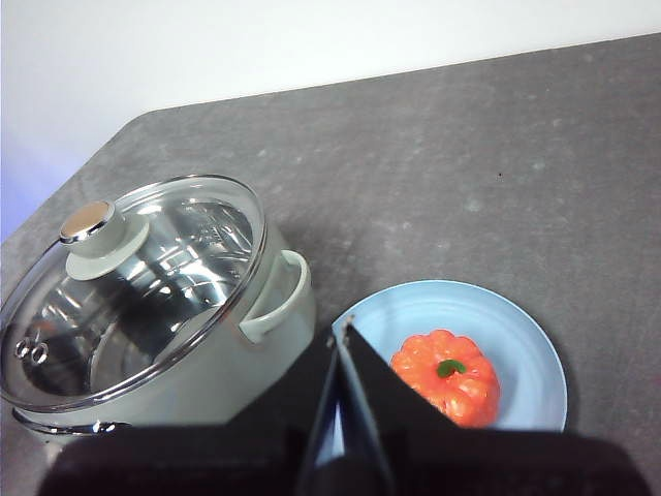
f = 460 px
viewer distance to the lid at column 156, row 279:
45.9 cm
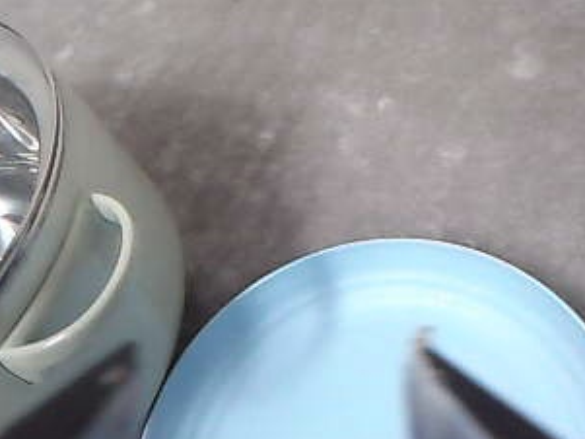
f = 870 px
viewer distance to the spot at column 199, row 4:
58.4 cm
